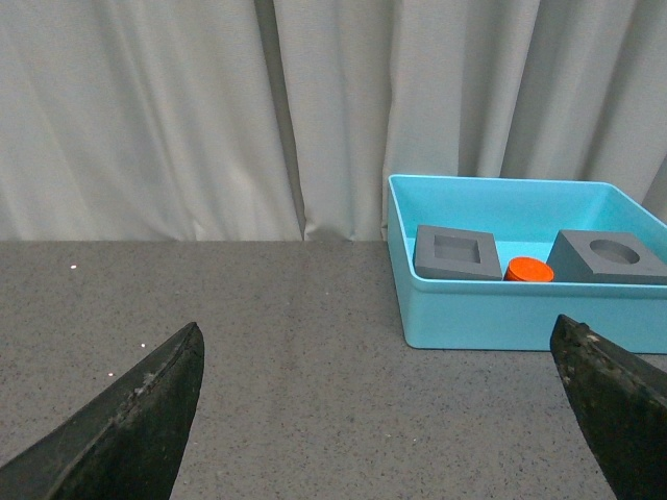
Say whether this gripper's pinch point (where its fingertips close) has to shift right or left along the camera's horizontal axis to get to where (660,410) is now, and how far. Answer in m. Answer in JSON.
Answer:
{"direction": "right", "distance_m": 0.045}

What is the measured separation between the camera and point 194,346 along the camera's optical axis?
0.092m

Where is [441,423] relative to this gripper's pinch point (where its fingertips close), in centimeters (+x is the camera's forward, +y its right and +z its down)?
(27.5, 8.8, 13.4)

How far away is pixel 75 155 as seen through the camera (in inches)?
20.99

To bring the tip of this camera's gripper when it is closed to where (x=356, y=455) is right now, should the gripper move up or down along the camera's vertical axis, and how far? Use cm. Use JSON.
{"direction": "down", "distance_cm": 15.0}

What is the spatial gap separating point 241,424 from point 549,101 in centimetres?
53.8

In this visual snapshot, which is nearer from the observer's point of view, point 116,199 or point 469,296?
point 469,296

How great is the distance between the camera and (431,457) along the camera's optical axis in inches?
13.75

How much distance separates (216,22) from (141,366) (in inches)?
18.88

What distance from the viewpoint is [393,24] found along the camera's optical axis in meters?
0.470

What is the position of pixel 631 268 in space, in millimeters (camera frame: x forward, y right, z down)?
(444, 321, 13)

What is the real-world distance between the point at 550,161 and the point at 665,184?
17.9 cm

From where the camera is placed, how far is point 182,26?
18.35 inches

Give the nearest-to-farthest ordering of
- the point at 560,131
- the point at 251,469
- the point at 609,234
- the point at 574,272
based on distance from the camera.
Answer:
the point at 251,469, the point at 574,272, the point at 609,234, the point at 560,131

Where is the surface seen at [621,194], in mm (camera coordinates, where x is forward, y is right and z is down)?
(560, 393, -84)

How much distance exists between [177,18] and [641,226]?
61.2 cm

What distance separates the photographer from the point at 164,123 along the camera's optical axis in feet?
1.718

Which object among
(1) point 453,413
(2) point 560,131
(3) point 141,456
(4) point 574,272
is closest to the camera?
(3) point 141,456

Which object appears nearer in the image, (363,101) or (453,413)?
(453,413)

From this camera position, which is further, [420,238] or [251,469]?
[420,238]

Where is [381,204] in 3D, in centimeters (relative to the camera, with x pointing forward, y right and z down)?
(61.4, 7.2, -7.6)

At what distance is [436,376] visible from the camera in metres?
0.420

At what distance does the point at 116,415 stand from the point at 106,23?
1.754ft

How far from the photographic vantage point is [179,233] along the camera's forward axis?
0.619 meters

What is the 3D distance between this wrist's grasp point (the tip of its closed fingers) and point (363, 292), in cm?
43.0

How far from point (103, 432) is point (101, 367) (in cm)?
41.6

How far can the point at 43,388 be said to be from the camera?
398 mm
